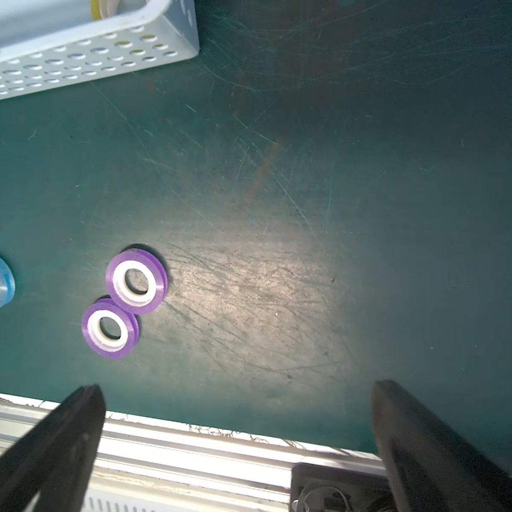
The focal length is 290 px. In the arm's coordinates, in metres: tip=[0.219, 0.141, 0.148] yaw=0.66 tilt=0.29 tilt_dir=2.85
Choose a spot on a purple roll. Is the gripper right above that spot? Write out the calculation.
Purple roll: pixel (136, 303)
Going straight down, the gripper lands at: (263, 273)
Offset right in the picture: about -0.109 m
Offset up in the picture: about -0.032 m
Picture right, in the arm's axes = (cos(yaw), sin(yaw)) = (cos(0.66), sin(0.66)) = (0.790, 0.613)
Picture up, in the arm's axes = (-sin(yaw), cos(yaw)) = (-0.613, 0.790)
Move = offset right * picture right + offset up * picture up = -0.109 * (0.790, 0.613) + (-0.032) * (-0.613, 0.790) = (-0.066, -0.092) m
Target = tip + move = (0.219, 0.141) + (-0.066, -0.092) = (0.153, 0.049) m
Distance to move = sqrt((-0.066)^2 + (-0.092)^2) = 0.113 m
Lined up (within 0.02 m)? 0.113 >= 0.02, so no
